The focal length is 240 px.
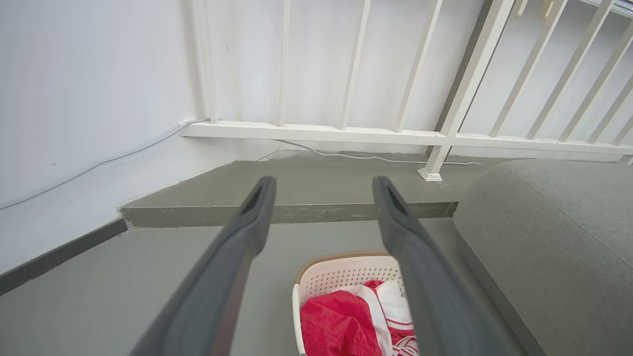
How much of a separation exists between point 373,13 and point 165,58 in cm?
66.3

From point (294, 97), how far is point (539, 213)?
2.610 ft

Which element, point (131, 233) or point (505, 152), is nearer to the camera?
point (131, 233)

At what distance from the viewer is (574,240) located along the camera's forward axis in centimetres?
39.9

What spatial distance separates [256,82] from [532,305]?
910 millimetres

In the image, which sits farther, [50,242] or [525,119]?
[525,119]

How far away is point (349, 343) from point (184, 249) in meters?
0.47

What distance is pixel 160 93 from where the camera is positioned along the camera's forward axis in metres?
0.58

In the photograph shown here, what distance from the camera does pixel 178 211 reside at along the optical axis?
0.66 metres

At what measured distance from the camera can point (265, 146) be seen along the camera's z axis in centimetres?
97.7

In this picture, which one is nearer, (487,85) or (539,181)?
(539,181)

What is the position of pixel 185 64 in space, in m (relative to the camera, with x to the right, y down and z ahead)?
(-0.327, -0.266, 0.598)

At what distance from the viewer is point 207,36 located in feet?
1.86

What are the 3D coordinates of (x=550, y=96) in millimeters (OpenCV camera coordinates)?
(867, -272, 854)

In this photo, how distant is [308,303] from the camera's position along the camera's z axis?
0.48 metres

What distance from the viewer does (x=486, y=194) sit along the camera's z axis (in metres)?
0.58

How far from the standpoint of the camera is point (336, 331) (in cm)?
42.6

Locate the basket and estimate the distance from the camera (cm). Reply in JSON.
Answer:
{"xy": [346, 271], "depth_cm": 53.3}
